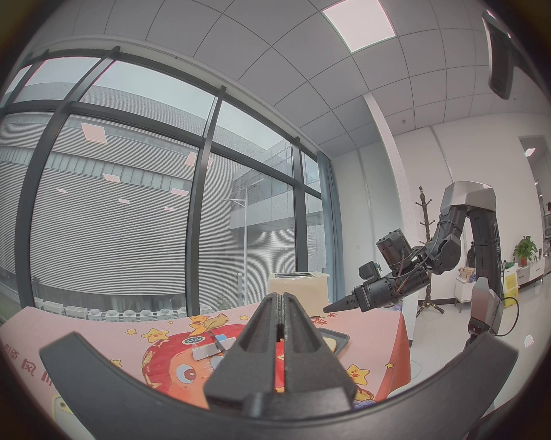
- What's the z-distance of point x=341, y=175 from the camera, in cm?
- 272.1 cm
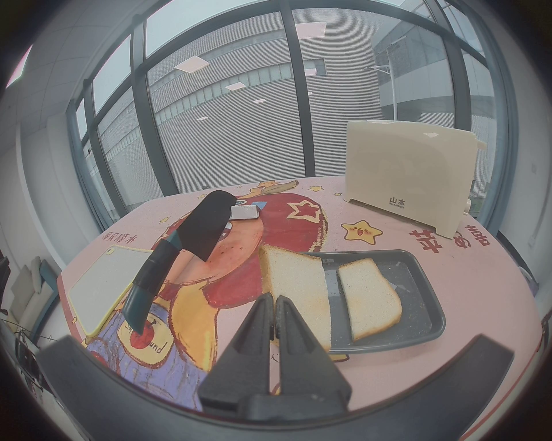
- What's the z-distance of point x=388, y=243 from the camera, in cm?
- 17.9 cm
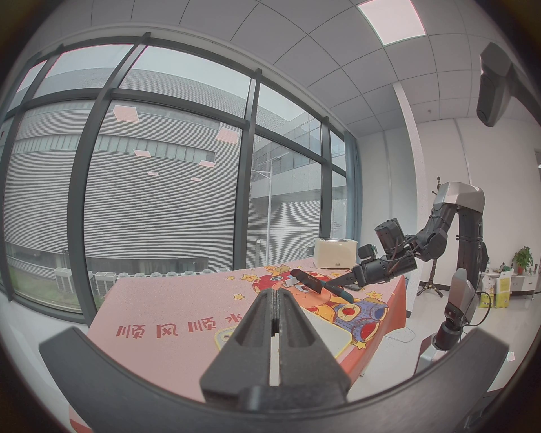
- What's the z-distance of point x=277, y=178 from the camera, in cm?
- 170.2 cm
